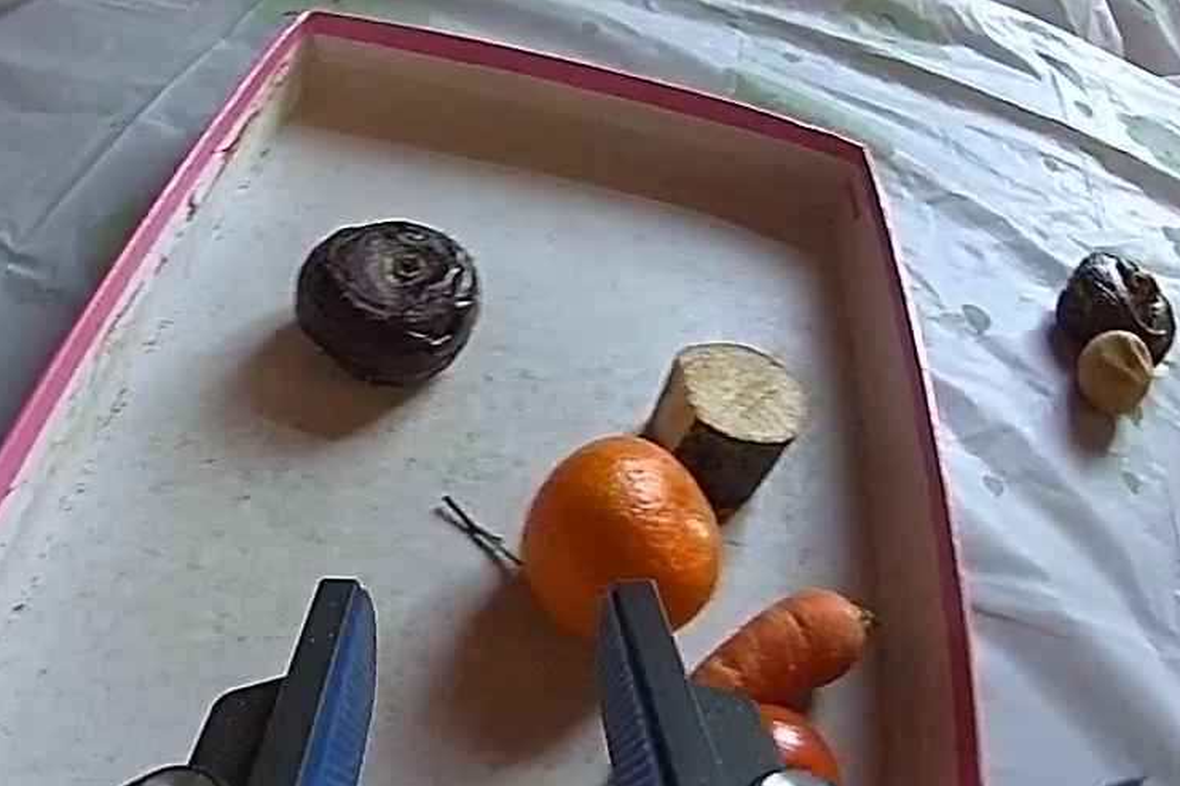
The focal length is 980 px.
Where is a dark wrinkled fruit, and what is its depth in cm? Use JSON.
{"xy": [386, 294], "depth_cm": 22.1}
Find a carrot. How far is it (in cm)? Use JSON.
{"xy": [810, 632], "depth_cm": 17.9}
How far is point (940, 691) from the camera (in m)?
0.172
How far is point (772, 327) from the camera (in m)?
0.268
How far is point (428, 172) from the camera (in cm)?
29.1
